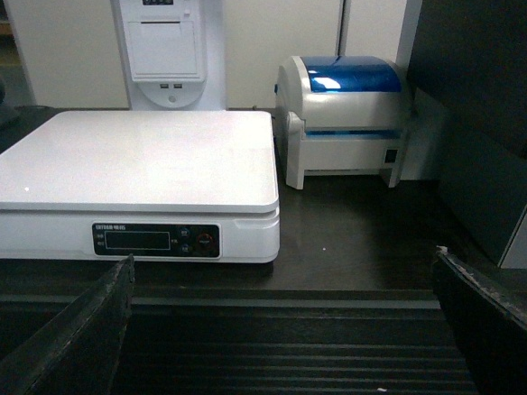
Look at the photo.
- How far away is the blue lid at column 346, row 115 from the hand's fingertips?
- About 43.4 centimeters.
